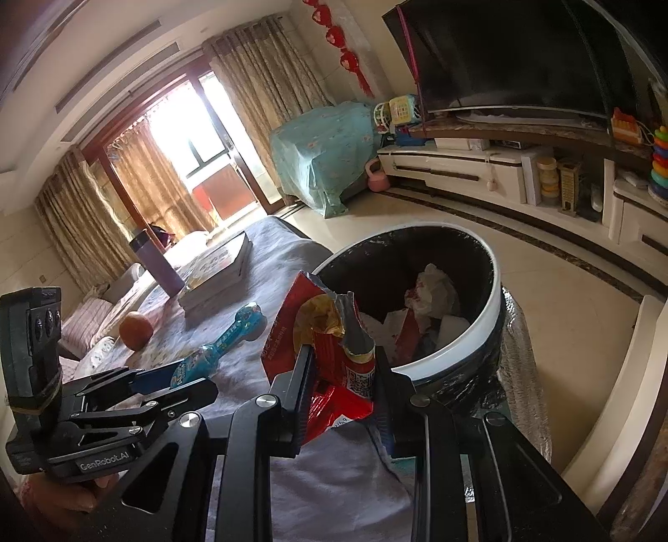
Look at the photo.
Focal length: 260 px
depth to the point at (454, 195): 126.6 centimeters.
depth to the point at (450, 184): 116.5 centimeters.
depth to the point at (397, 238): 29.9 centimeters.
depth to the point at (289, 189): 227.4 centimeters.
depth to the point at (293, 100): 201.2 centimeters.
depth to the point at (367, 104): 165.1 centimeters.
